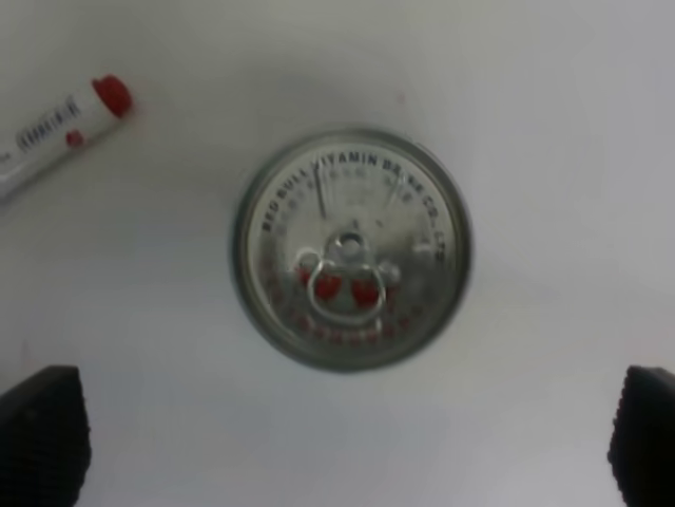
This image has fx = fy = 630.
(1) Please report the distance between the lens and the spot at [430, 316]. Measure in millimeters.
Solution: Around 154 millimeters.
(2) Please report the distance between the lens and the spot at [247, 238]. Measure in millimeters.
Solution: Around 155 millimeters.
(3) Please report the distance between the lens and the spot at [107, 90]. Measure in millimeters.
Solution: Around 231 millimeters.
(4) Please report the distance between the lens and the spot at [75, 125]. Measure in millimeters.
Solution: Around 230 millimeters.
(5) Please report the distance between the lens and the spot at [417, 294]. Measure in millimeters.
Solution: Around 155 millimeters.
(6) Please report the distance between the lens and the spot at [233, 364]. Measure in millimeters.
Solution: Around 244 millimeters.
